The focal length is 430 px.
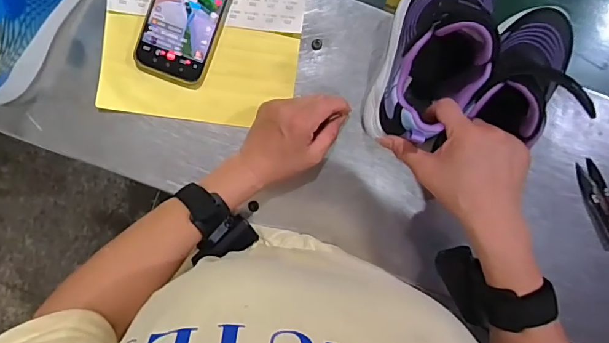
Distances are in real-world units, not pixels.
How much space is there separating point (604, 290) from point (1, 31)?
657 mm

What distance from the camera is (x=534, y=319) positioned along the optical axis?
14.27 inches

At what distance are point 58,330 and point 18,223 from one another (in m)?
0.981

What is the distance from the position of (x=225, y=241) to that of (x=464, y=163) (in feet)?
0.753

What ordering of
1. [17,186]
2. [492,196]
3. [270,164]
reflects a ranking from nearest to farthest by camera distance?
[492,196] → [270,164] → [17,186]

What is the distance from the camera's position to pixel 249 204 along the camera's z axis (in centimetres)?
47.5

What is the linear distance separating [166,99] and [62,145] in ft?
0.406

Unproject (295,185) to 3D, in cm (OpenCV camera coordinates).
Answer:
(-1.2, 1.4, 46.4)

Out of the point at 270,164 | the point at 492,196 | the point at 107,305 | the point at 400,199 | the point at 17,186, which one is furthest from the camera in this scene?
the point at 17,186

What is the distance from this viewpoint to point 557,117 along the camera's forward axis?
0.491 meters

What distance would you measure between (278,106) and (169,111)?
126 mm

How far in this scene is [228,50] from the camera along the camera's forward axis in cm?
45.7

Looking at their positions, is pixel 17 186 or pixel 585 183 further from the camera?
pixel 17 186

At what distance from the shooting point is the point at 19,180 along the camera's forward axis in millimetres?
1075

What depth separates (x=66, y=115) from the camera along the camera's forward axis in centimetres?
44.8

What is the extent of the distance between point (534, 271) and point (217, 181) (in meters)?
0.276

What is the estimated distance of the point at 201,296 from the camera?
272 mm

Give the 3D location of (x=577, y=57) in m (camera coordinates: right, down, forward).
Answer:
(0.392, -0.167, 0.667)

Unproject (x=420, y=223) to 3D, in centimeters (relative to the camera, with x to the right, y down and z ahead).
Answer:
(14.7, 6.7, 59.0)

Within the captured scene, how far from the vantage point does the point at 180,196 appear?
0.402 m

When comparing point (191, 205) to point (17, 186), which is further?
point (17, 186)

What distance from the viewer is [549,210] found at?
501 mm

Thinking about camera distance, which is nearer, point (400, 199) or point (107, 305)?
point (107, 305)
